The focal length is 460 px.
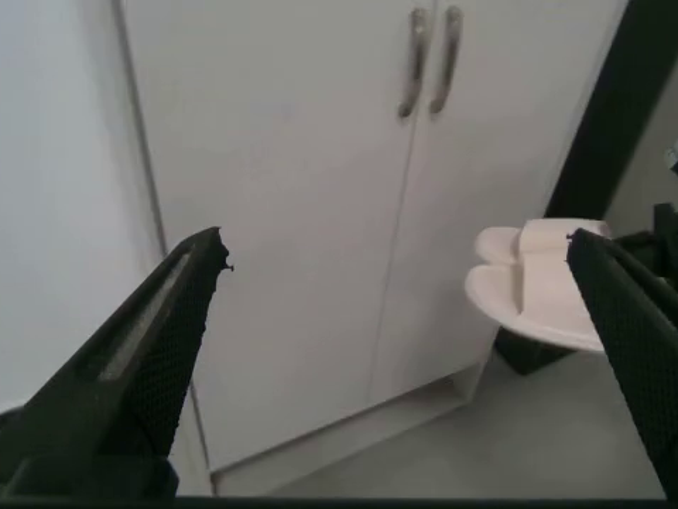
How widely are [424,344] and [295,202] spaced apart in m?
0.359

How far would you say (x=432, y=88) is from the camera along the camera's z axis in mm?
417

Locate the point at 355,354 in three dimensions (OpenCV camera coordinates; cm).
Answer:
(2.1, 12.8, 59.3)

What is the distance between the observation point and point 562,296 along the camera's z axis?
28.8 centimetres

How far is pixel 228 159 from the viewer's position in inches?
13.63

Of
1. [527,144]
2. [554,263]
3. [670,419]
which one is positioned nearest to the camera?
[670,419]

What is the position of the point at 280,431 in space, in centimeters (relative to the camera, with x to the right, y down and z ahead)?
(-7.7, 23.2, 60.5)

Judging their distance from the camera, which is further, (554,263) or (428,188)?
(428,188)

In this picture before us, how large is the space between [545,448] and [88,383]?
88.2 centimetres

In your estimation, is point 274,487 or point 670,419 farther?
point 274,487

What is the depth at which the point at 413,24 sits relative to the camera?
0.369 meters

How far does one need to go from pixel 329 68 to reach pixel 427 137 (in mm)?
133

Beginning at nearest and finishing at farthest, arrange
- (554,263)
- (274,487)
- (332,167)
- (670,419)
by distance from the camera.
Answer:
(670,419) < (554,263) < (332,167) < (274,487)

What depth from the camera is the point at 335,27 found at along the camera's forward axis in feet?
1.104

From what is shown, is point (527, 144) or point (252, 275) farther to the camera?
point (527, 144)

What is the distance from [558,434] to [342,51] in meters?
0.779

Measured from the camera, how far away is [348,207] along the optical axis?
44.0 centimetres

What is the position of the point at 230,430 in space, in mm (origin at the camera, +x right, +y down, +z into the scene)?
(-127, 206, 543)

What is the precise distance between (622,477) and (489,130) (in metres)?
0.674

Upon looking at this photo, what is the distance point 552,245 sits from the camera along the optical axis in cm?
32.4

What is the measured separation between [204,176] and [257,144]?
4.6 centimetres

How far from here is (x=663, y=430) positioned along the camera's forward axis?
0.272 feet

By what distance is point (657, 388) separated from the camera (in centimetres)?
8.5
